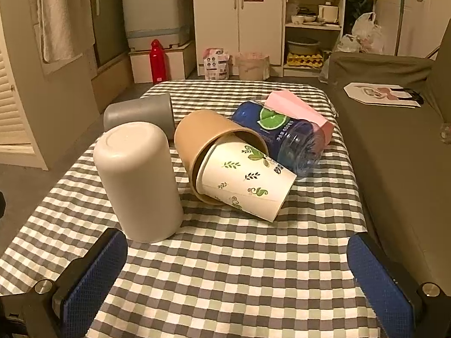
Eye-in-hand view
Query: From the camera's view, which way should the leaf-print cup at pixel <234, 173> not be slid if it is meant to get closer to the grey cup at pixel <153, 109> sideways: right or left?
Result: Right
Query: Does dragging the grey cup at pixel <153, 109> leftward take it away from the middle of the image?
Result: Yes
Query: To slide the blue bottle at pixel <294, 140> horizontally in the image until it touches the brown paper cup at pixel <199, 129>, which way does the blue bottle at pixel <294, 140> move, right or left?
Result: Left
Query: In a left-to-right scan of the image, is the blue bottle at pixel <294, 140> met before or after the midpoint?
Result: After
